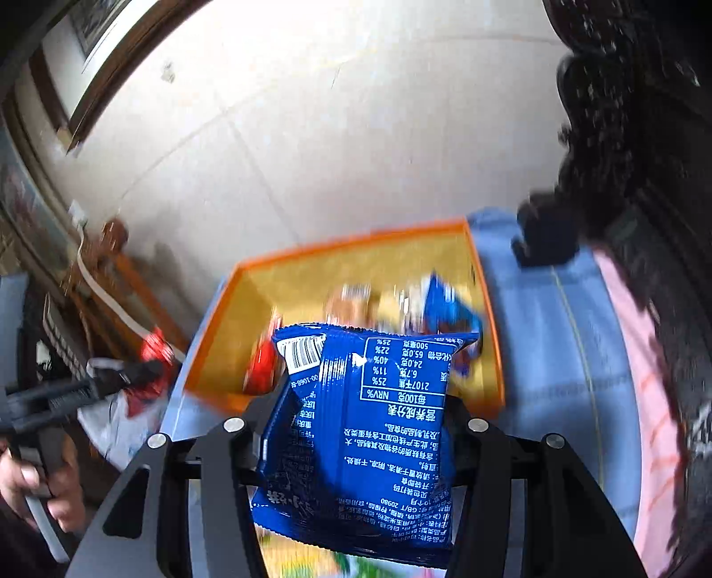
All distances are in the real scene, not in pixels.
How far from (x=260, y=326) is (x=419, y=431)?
1.319ft

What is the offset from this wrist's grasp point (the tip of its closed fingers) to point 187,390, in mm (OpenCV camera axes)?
(-200, 67, 137)

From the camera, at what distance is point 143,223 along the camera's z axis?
49.8cm

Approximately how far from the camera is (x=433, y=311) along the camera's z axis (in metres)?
0.289

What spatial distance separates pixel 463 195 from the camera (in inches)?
14.92

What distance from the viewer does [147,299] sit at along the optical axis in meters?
0.457

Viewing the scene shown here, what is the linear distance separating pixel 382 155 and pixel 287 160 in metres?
0.146

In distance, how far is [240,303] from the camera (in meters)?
0.393

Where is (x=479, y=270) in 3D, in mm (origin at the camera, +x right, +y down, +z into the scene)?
(115, -31, 242)

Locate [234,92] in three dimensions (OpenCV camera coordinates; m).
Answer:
(-0.180, -0.309, 0.286)

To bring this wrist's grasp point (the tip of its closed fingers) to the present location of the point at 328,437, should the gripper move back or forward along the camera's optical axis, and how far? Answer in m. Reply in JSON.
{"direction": "back", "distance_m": 0.047}

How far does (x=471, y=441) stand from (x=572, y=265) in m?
0.397

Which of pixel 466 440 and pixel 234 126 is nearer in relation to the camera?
pixel 466 440

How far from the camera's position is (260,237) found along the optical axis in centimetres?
50.2

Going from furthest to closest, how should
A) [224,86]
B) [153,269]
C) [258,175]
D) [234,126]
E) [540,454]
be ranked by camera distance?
[153,269] > [258,175] > [234,126] > [224,86] > [540,454]

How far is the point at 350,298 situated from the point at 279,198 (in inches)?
8.61

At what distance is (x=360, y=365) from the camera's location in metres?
0.088

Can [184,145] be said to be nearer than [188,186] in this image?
Yes

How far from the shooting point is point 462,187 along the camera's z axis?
0.370 metres

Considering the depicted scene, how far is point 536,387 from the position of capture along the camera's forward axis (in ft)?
0.817

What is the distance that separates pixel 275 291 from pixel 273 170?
19.7 cm

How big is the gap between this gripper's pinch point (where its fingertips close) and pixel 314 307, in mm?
321

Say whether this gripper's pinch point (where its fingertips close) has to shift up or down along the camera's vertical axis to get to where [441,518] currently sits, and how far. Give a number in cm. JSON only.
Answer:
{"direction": "down", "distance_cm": 3.4}

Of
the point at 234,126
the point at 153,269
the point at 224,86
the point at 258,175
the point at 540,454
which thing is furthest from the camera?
the point at 153,269

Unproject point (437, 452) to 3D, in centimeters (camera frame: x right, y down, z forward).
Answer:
(2.4, 4.5, 7.1)

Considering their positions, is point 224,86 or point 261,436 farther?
point 224,86

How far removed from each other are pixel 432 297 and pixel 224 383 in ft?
0.963
